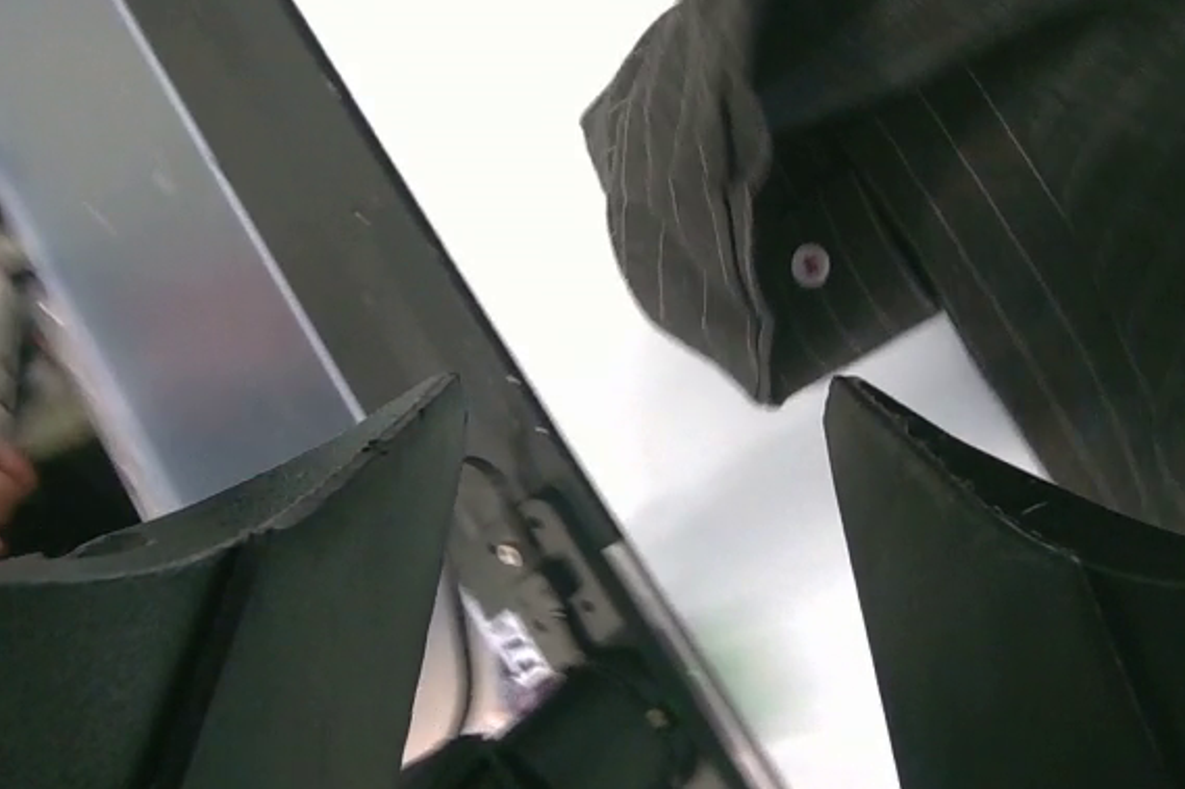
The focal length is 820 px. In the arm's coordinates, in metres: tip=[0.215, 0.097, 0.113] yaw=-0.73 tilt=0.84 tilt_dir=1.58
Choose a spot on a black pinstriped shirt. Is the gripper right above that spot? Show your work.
Black pinstriped shirt: at (1038, 92)
Where the gripper would land: (858, 264)
Error right in the image ≈ 0.042 m
Error up in the image ≈ 0.048 m
Image right, in the arm's axes = (cos(yaw), sin(yaw)) = (cos(-0.73), sin(-0.73)) = (0.745, -0.667)
Image up, in the arm's axes = (-sin(yaw), cos(yaw)) = (0.667, 0.745)
Move = error right * image right + error up * image up = 0.042 * (0.745, -0.667) + 0.048 * (0.667, 0.745) = (0.063, 0.008) m
New position = tip + move = (0.215, 0.097) + (0.063, 0.008) = (0.278, 0.105) m
Length of the move = sqrt(0.063^2 + 0.008^2) = 0.064 m
Lined up (within 0.02 m)? 0.064 >= 0.02, so no
